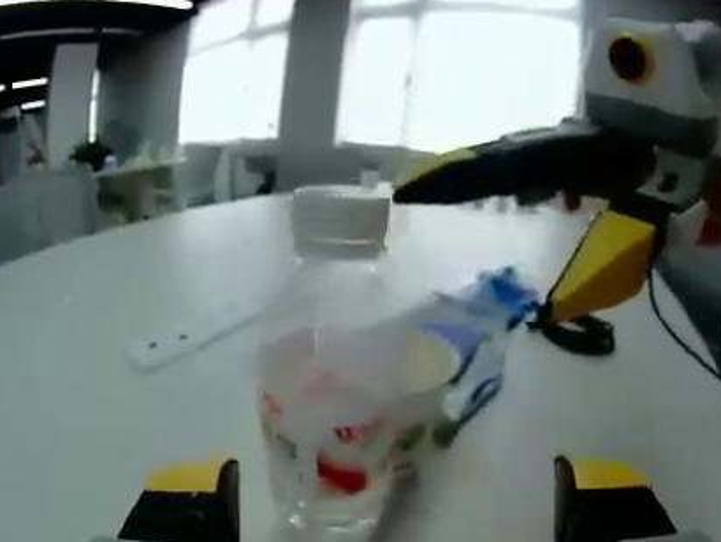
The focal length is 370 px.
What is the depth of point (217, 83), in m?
3.106
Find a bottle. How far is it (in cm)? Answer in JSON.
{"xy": [327, 363], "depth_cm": 11.7}
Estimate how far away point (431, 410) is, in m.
0.198
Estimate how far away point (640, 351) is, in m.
0.413
